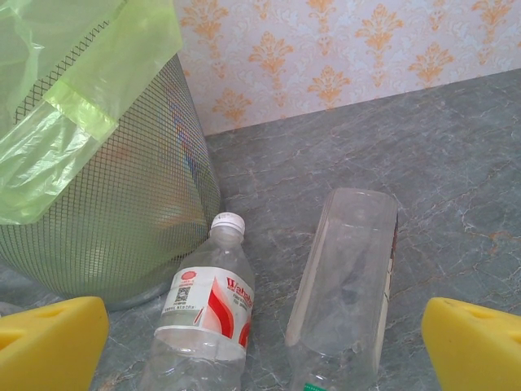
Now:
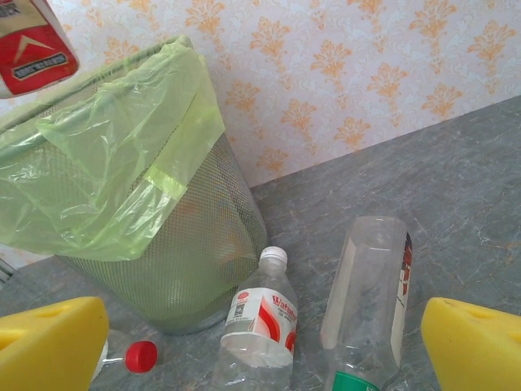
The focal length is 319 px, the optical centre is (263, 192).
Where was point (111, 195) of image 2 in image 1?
out of view
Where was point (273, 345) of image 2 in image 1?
[224, 343]
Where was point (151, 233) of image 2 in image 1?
[56, 188]
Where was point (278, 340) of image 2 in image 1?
[230, 336]
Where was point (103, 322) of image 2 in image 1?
on the gripper
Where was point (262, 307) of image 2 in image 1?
[213, 293]
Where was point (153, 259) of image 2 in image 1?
[63, 221]
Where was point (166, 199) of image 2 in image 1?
[82, 137]
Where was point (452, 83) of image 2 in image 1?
[446, 45]
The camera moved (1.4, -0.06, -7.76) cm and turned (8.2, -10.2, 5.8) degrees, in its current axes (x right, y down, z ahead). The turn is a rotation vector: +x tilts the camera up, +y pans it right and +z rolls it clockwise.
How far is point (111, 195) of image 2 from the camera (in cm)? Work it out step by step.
Same point in image 1: out of view, so can't triangulate
Estimated depth: about 24.6 cm
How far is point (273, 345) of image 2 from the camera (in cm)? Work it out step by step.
Same point in image 1: (224, 343)
Lens distortion: small
Corrected for the turn = (224, 343) rotated by (-8.2, 10.2, -5.8) degrees = (299, 404)
Shift in y = 404 - 345 = 59 px
Pixels from centre = 404 - 192 = 212 px
Depth = (focal length * move down - pixels from centre * move ahead) / shift = (319 * (-0.06) - 212 * (-7.76)) / 59 = (-19.14 - (-1645.12)) / 59 = 1625.98 / 59 = 27.6 cm
